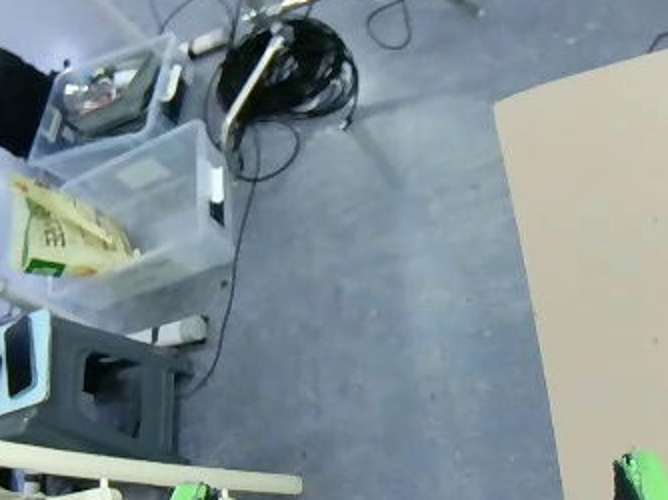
camera range to the spot at pixel (251, 339) - 5.8 feet
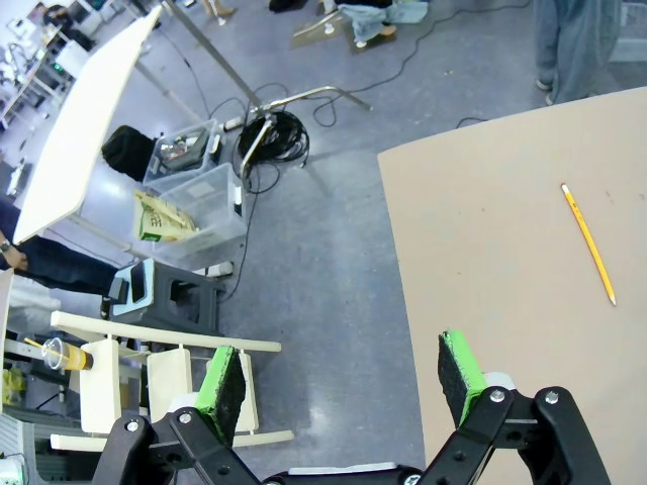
camera range to the spot at pixel (109, 164) - 6.8 feet
